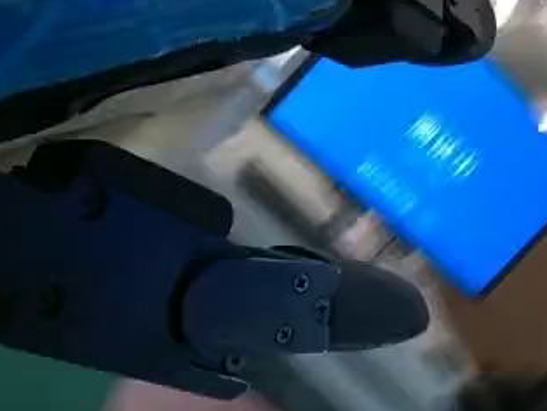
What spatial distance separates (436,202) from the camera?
4.398 ft

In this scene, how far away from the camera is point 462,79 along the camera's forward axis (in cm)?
131.3

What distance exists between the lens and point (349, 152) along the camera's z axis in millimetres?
1316

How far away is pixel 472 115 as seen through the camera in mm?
1322

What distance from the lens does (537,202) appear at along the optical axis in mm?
1346

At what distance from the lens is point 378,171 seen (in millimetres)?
1325

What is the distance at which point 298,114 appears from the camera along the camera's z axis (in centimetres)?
129.7

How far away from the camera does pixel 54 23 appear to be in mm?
57

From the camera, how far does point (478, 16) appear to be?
124 mm
